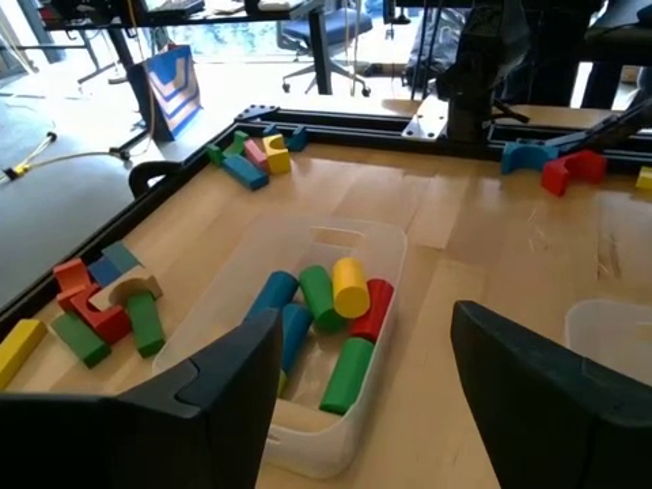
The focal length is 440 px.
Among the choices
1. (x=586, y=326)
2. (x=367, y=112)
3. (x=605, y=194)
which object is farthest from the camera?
(x=367, y=112)

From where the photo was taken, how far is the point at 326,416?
0.997 feet

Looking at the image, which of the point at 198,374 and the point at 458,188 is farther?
the point at 458,188

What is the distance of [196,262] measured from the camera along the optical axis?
0.50m

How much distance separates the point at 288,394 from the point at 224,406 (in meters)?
0.31

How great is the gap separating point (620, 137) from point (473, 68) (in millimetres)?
184

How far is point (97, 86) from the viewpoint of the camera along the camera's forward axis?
12.775 feet

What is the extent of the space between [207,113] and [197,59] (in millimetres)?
821

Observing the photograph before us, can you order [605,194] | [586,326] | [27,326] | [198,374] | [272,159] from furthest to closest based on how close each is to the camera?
[272,159], [605,194], [27,326], [586,326], [198,374]

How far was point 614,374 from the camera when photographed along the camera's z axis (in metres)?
0.07

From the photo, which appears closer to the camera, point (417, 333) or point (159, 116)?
point (417, 333)

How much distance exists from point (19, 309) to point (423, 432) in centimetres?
42.2

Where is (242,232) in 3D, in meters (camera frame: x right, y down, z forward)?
(-0.102, -0.014, 0.532)

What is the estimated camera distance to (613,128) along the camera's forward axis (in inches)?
20.02

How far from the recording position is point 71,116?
3499mm

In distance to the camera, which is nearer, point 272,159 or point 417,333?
point 417,333

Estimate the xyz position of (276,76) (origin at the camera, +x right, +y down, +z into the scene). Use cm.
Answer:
(-39.9, -133.4, 348.8)

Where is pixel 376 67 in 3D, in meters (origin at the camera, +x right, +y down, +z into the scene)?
(0.363, -1.281, 3.189)

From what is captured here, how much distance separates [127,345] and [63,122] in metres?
3.72

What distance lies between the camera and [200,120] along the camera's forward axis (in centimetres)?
303.4

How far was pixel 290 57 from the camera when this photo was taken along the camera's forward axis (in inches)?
138.29

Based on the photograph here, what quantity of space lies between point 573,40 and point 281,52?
3050 mm

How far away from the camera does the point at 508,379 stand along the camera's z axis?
0.260 ft
